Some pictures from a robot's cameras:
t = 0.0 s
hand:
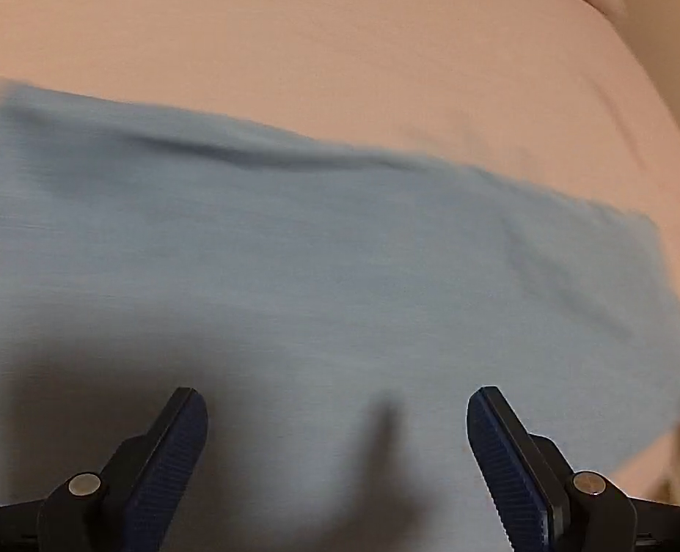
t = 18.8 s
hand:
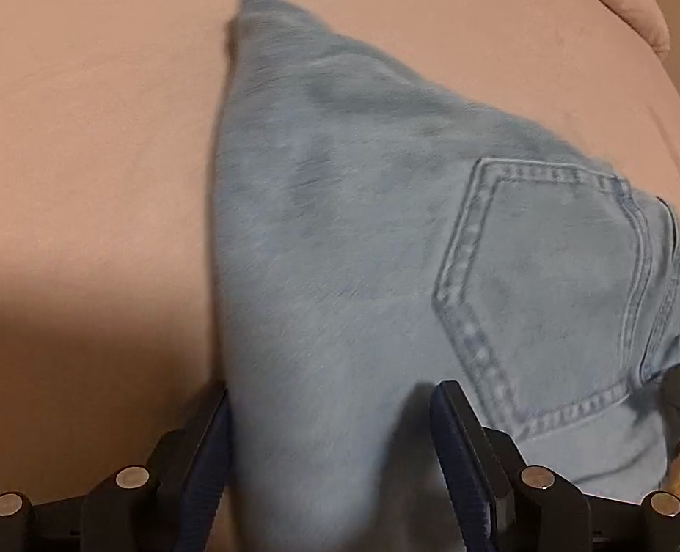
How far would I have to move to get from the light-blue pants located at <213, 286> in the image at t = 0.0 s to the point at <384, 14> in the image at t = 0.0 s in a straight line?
9.5 inches

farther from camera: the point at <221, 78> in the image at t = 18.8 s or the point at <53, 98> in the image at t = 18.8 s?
the point at <221, 78> in the image at t = 18.8 s

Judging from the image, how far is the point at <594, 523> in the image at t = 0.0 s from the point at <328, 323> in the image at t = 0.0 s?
4.7 inches

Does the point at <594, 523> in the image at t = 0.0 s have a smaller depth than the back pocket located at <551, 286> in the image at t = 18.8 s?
yes

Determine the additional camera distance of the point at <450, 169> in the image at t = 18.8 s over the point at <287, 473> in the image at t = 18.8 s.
1.8 inches

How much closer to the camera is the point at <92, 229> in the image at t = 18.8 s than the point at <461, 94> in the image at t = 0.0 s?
7.0 inches

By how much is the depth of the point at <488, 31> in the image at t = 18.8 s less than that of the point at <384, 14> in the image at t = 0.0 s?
1.6 inches

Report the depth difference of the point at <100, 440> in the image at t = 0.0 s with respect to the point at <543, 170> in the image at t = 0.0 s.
-6.5 inches

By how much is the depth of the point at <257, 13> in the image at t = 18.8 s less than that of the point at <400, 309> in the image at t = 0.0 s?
1.7 inches

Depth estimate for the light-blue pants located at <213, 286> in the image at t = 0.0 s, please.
6.0 inches

